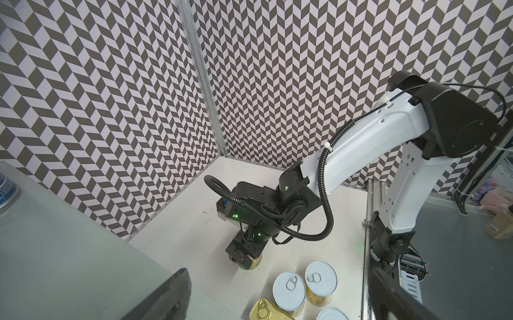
What would you say the width of the tomato can at (319, 275) is?
a) 14.9 centimeters b) 31.2 centimeters c) 65.3 centimeters d) 7.1 centimeters
Answer: d
Distance of the tomato can at (319, 275) from the lens?
a) 42.6 centimeters b) 20.5 centimeters
Answer: a
